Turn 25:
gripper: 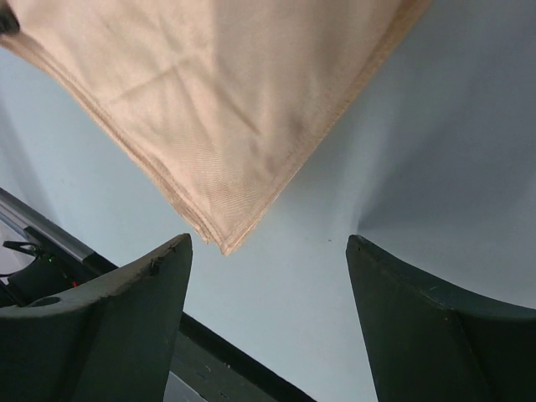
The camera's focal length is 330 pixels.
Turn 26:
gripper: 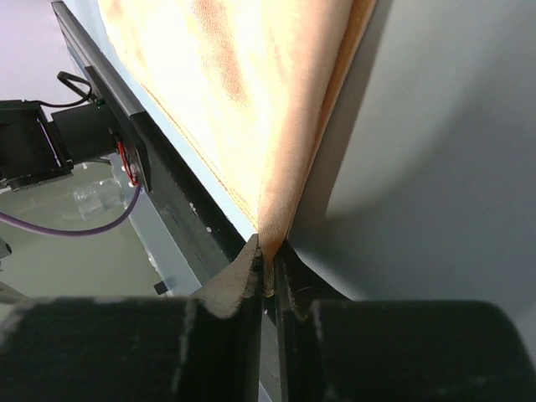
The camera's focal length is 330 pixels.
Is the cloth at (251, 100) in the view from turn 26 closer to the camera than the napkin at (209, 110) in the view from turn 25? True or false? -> True.
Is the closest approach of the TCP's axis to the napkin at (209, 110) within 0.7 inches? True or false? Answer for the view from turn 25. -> False.
